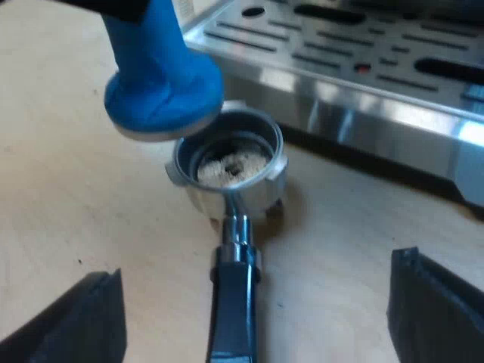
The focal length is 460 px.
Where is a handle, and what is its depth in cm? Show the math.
Position in the image: (232, 343)
Opposite edges: (211, 312), (254, 312)
Span in pixels = 254 - 211 = 43 px
Actual span: about 2.0 cm
Distance from the camera = focal length * actual span / span in pixels = 460 * 2.0 / 43 = 21.4 cm
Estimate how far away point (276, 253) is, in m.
0.271
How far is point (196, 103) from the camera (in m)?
0.188
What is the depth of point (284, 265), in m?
0.264
